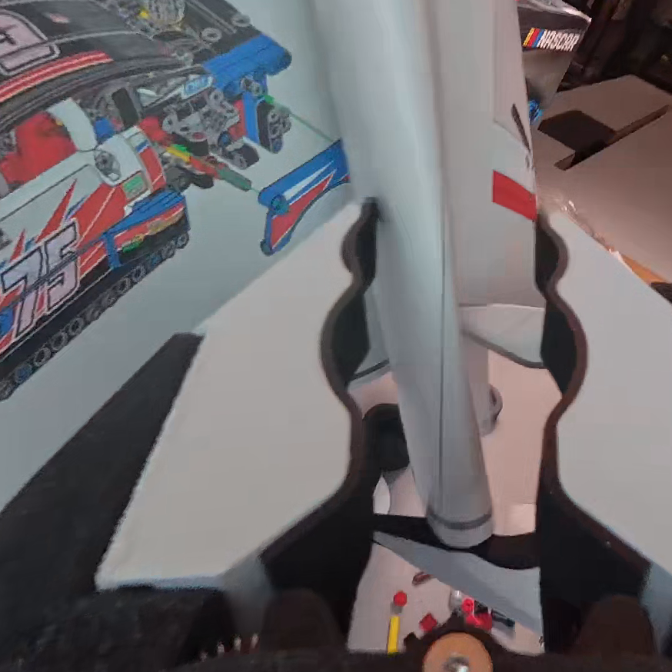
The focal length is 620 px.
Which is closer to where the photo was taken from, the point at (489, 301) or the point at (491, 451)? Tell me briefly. The point at (489, 301) is closer to the camera.
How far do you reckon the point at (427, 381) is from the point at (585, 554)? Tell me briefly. I'd say 8.8 cm.
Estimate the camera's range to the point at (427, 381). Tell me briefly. I'd say 15.6 cm.
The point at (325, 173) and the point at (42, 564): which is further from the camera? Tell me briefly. The point at (325, 173) is farther.
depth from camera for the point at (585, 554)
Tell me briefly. It's 6.9 cm away.
